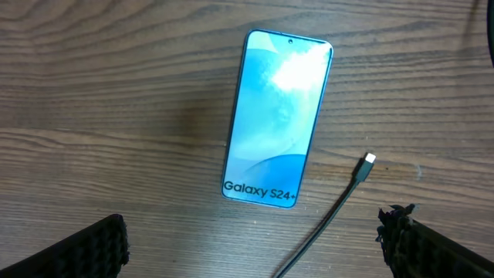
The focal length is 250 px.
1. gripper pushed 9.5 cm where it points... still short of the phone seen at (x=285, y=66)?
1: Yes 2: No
1
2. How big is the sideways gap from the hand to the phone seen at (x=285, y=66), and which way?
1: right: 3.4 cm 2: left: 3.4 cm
1
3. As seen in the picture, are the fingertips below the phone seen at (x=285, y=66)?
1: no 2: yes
2
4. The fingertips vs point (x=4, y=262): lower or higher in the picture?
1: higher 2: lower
1
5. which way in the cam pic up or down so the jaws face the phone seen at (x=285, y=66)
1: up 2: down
1
